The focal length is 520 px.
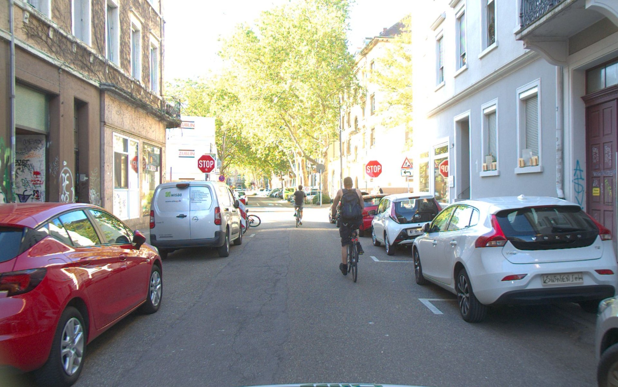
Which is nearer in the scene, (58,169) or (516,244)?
(516,244)

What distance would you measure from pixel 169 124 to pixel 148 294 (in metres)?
18.5

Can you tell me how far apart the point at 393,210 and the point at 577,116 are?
15.0ft

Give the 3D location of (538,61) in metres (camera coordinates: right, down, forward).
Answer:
(5.42, -2.96, 12.51)

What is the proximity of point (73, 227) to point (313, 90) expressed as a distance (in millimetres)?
41242

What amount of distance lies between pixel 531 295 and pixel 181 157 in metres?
50.3

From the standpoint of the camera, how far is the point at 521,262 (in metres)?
5.58

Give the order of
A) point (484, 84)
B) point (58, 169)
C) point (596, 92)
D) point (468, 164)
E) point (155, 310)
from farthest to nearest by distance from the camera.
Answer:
point (468, 164), point (484, 84), point (58, 169), point (596, 92), point (155, 310)

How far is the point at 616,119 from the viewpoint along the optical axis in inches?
395

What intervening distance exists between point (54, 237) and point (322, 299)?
4.10 m

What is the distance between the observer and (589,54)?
10.4 meters

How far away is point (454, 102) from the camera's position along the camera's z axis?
19.0m

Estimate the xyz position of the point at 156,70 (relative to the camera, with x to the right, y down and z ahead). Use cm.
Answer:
(-689, -501, 2276)

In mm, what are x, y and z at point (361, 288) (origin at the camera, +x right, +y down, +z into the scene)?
(778, 1522, 8482)

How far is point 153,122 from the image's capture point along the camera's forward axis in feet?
70.6

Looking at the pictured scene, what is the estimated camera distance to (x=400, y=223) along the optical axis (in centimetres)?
1298

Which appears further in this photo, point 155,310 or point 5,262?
point 155,310

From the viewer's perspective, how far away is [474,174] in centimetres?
1713

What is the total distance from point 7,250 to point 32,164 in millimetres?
10653

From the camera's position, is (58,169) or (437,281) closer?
(437,281)

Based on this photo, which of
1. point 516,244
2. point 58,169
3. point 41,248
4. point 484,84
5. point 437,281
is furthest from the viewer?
point 484,84

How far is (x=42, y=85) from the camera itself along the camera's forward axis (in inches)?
485

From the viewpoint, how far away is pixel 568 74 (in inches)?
437
